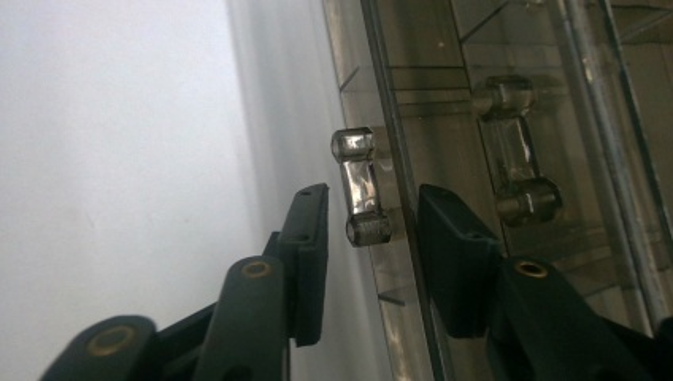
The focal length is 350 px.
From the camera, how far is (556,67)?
0.075 meters

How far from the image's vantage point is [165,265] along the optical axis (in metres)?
0.131

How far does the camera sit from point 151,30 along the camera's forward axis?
0.465ft

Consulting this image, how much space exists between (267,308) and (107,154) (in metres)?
0.111

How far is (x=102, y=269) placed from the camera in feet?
0.407

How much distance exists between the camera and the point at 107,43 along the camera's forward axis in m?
0.136

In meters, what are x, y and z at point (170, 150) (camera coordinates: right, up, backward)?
(-0.066, 0.016, -0.138)

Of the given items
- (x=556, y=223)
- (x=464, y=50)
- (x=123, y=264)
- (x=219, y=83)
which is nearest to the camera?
(x=556, y=223)

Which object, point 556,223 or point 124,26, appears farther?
point 124,26

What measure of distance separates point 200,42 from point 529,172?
5.41 inches

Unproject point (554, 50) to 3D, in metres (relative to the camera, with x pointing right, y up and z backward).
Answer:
(0.048, 0.031, -0.075)

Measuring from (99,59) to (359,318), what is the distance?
0.494 feet

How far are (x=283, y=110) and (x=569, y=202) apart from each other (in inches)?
4.59

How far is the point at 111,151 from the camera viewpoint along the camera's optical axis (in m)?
0.131

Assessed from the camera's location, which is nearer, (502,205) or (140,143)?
(502,205)

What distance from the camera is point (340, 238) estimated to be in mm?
155

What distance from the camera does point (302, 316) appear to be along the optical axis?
2.62 inches

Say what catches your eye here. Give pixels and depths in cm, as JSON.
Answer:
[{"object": "drawer handle", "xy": [361, 188], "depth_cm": 9.3}]
